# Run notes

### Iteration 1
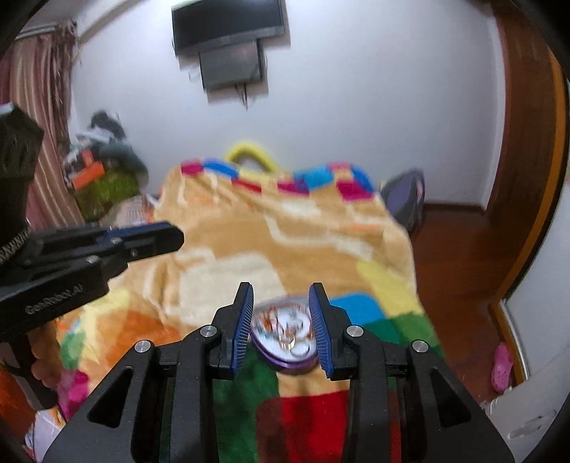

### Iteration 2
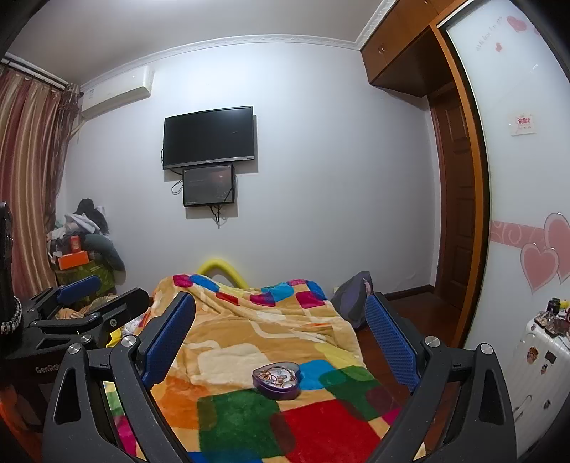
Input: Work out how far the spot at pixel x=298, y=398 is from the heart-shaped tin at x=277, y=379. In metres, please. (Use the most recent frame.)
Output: about 0.064 m
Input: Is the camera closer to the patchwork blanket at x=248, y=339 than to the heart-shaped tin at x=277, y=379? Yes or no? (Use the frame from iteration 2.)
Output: no
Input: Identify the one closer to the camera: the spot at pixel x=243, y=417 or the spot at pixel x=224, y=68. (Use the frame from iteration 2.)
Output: the spot at pixel x=243, y=417
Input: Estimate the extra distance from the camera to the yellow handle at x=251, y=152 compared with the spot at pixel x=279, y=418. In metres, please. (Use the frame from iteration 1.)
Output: about 1.256 m
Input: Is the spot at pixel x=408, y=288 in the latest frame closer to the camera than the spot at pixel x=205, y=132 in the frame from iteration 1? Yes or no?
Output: no
